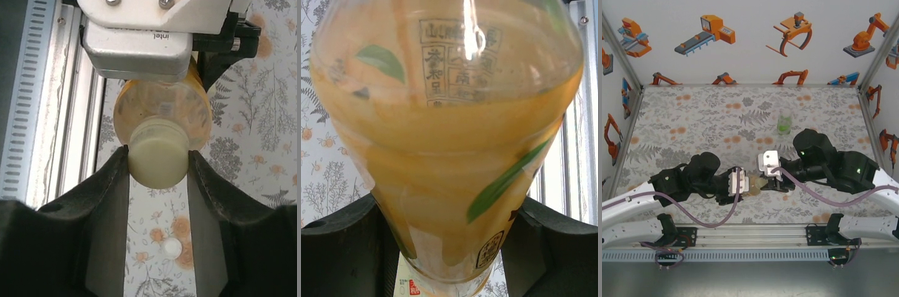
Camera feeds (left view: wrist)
[request] What's the horizontal offset of the white cap at column 168, row 247 from the tool tip in this view (millimeters)? Return JSON. Positive means left.
[reply] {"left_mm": -9}
[request] Depth estimate for the white cap at column 168, row 247, please. [millimeters] Return JSON.
[reply] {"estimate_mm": 433}
